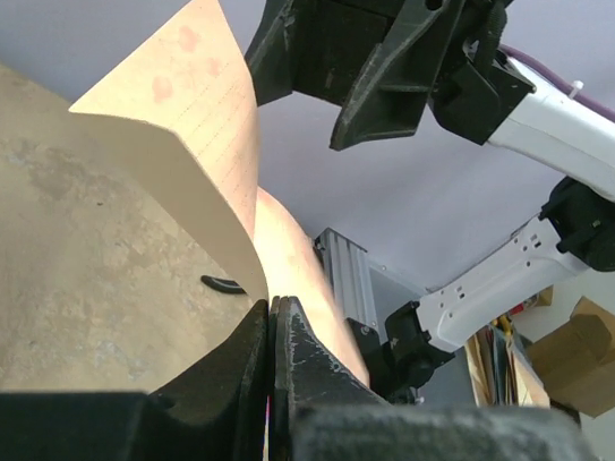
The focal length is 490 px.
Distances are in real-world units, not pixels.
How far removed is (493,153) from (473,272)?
286 millimetres

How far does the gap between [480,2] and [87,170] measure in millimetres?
507

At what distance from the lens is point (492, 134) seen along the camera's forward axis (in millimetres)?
374

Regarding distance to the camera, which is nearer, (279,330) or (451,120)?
(279,330)

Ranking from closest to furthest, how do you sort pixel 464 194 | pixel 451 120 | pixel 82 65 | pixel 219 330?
pixel 451 120
pixel 219 330
pixel 82 65
pixel 464 194

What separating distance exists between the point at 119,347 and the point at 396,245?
1.908ft

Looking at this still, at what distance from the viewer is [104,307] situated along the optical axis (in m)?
0.515

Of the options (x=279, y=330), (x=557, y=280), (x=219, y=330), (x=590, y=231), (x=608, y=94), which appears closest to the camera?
(x=279, y=330)

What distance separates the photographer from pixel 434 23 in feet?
0.700

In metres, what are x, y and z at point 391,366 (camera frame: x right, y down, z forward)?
(0.114, 0.185, 0.665)

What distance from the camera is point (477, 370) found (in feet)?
2.971

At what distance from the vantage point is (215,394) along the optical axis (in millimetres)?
76

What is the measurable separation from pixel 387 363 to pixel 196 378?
24.24 inches

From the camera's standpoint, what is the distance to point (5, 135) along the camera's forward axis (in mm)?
567

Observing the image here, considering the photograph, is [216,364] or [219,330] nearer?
[216,364]

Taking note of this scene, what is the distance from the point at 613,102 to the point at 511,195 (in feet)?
0.683

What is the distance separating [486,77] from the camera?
0.332m

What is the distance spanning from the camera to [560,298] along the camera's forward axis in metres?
2.499

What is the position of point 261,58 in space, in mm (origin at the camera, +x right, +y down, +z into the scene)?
(-23, -84, 234)

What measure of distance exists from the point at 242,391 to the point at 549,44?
746 millimetres

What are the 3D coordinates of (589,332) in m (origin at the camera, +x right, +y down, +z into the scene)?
(0.762, 0.275, 1.313)

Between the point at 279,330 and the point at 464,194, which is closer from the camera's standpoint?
the point at 279,330

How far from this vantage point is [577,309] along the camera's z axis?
4.472ft
